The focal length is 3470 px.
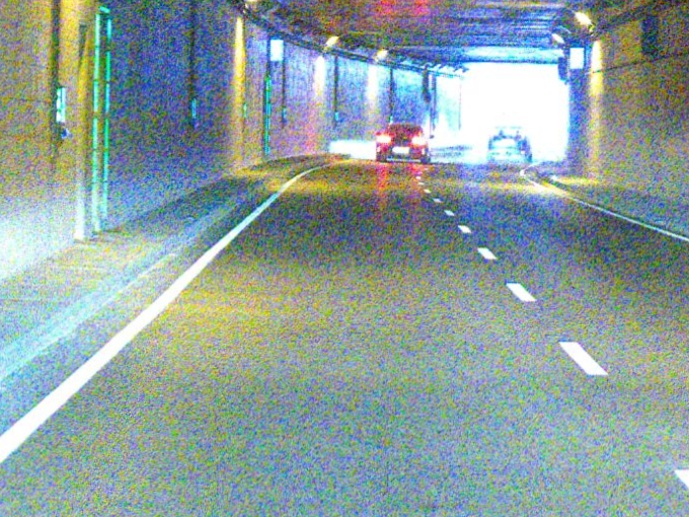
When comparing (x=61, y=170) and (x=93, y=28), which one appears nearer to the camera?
(x=61, y=170)

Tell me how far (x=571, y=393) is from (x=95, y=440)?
4.01 m

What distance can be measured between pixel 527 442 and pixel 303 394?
285 centimetres

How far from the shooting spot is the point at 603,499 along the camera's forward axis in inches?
564

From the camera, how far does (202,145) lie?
51.1 metres

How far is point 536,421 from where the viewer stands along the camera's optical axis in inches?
709

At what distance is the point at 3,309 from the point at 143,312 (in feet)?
10.8

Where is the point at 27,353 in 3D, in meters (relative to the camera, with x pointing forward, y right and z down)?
(20.17, -1.83, 0.54)

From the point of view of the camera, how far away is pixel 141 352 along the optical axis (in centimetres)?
2235

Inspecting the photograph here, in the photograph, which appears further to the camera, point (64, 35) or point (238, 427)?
point (64, 35)

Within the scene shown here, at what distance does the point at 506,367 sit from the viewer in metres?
21.7

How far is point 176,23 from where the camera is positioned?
45.1 m

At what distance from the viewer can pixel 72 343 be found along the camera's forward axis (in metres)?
22.2

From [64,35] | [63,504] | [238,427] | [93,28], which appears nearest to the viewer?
[63,504]

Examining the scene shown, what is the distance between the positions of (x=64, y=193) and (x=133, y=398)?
1081 cm

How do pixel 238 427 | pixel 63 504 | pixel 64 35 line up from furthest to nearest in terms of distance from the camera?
pixel 64 35
pixel 238 427
pixel 63 504

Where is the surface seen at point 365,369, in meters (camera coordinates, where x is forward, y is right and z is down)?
(21.14, 0.12, 0.67)

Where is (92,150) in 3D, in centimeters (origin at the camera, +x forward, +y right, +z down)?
(3229, -234, -100)

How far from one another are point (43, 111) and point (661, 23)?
52544 mm

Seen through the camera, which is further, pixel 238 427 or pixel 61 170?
pixel 61 170

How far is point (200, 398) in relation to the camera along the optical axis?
19004 mm

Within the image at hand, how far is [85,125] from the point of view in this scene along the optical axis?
31.6 m

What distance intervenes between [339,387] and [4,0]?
6.00 meters
